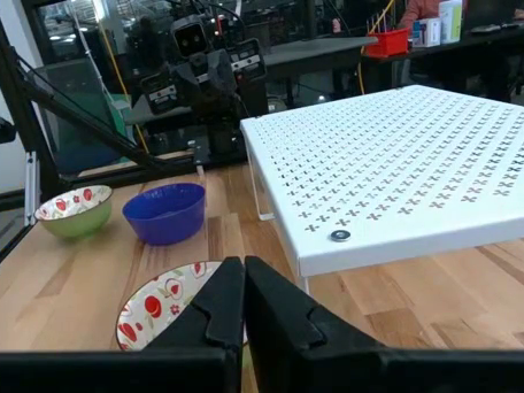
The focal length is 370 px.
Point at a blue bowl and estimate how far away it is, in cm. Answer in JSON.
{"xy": [176, 200], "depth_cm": 57.6}
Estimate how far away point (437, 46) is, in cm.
222.4
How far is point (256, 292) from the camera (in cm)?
8.2
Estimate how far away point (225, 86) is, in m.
0.538
